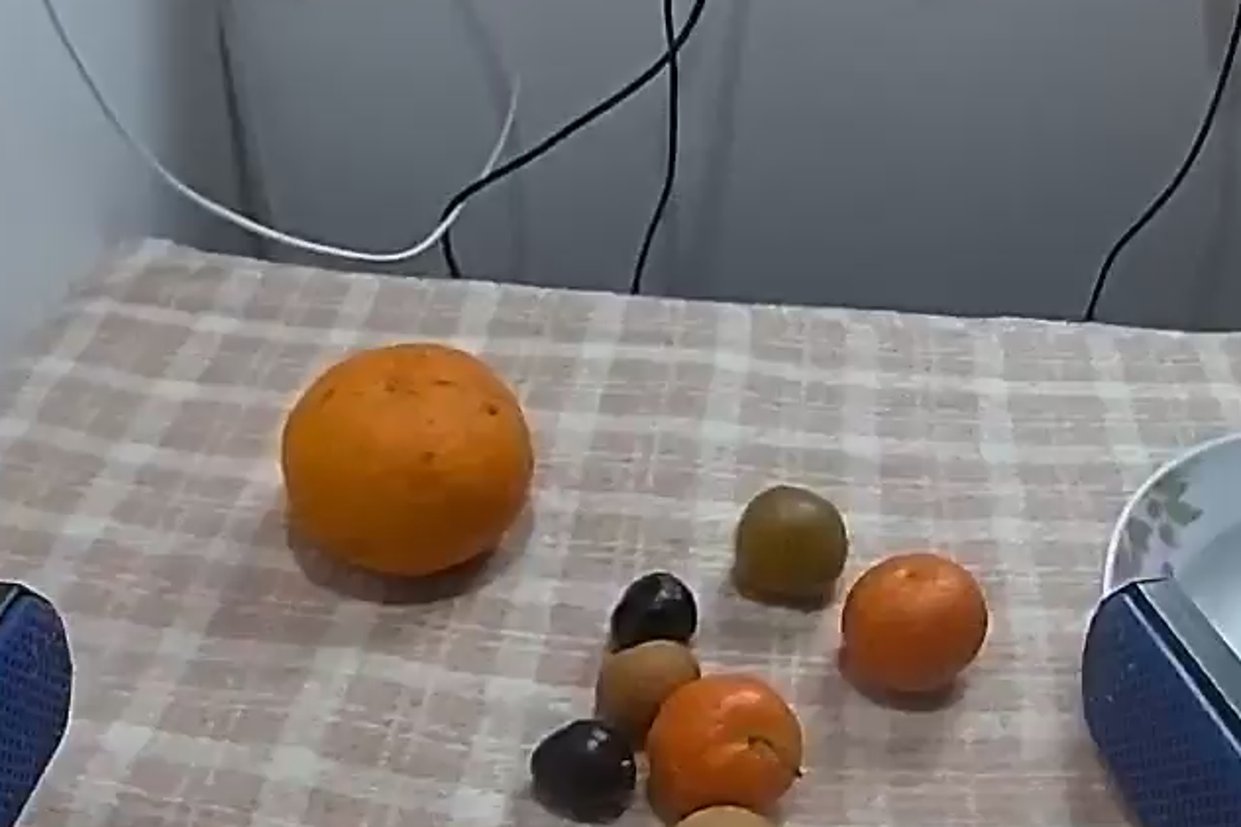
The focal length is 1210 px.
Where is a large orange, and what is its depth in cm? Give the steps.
Pixel: (401, 456)
Edges: (281, 461), (531, 461)
Apparent size = 531 - 281 = 250 px
Physical size ≈ 7.1 cm
Depth = focal length × physical size / apparent size = 1210 × 7.1 / 250 = 34.4 cm
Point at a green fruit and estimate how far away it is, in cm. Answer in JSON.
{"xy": [794, 545], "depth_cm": 33.1}
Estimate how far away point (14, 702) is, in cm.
9.3
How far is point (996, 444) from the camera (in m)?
0.40
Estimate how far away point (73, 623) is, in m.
0.32
